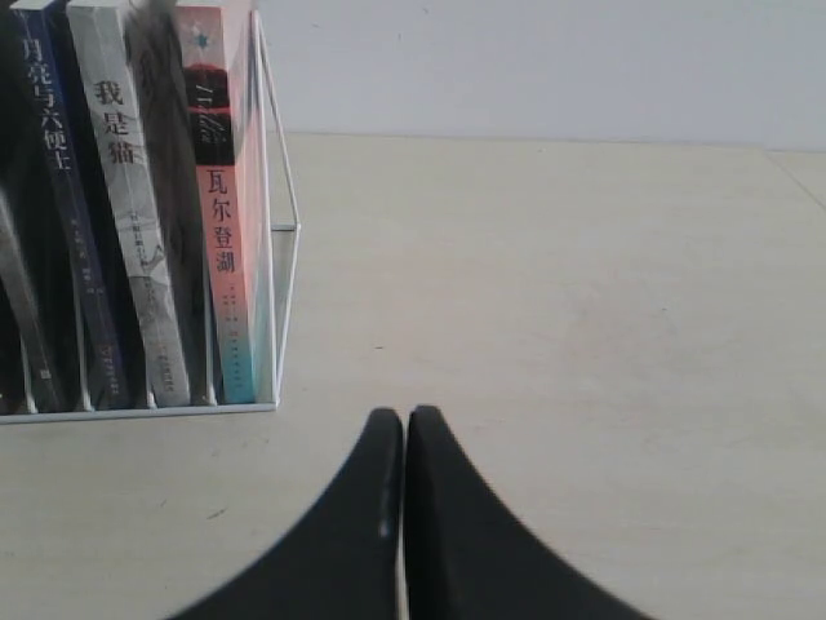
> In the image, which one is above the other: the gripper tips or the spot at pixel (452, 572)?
In the image, the gripper tips are above the spot at pixel (452, 572).
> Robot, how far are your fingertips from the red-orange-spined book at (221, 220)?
Looks like 19.5 cm.
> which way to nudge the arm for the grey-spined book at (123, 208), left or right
Left, I think.
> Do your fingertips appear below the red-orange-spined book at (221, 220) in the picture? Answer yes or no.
Yes.
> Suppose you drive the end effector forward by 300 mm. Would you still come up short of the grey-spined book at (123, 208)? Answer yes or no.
No
